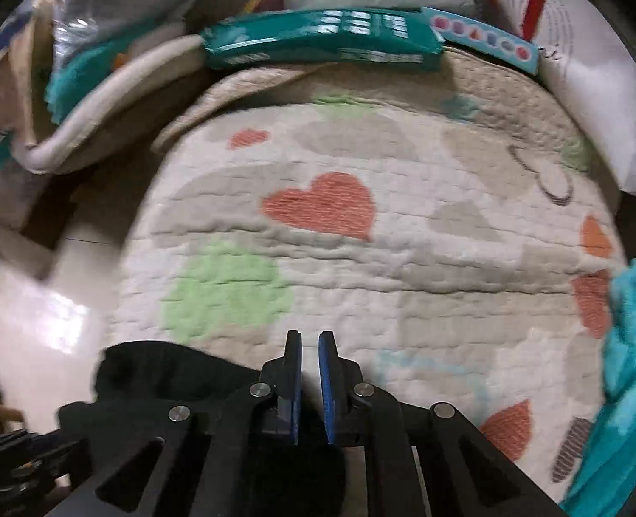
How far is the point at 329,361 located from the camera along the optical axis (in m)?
0.10

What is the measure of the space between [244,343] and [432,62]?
36.7cm

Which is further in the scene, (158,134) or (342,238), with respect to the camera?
(158,134)

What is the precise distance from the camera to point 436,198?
214 mm

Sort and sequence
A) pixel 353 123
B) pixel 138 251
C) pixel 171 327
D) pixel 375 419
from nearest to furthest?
pixel 375 419 → pixel 171 327 → pixel 138 251 → pixel 353 123

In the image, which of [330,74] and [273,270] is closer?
[273,270]

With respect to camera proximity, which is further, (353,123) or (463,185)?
(353,123)

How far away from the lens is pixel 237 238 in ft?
0.65

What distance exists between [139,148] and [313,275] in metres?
1.10

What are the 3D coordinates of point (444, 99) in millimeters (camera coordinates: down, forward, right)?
(-218, 278, 174)

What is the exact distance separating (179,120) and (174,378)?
32.3 centimetres

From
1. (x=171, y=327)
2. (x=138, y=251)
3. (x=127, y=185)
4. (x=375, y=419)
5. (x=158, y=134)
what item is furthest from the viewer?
(x=127, y=185)

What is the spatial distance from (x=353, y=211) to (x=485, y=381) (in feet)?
0.56

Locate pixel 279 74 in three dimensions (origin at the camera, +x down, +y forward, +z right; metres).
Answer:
(-0.241, 0.278, -0.047)

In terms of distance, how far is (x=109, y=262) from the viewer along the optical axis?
598 millimetres

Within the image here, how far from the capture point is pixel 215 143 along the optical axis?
260mm

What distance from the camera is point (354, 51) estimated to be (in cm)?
24.4

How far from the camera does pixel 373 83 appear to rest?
0.28 meters

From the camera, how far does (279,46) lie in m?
0.25

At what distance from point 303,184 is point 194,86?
0.853 feet

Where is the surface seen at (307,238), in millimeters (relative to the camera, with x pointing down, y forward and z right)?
(-14, 191, -8)

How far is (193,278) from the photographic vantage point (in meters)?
0.19

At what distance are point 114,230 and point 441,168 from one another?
881mm
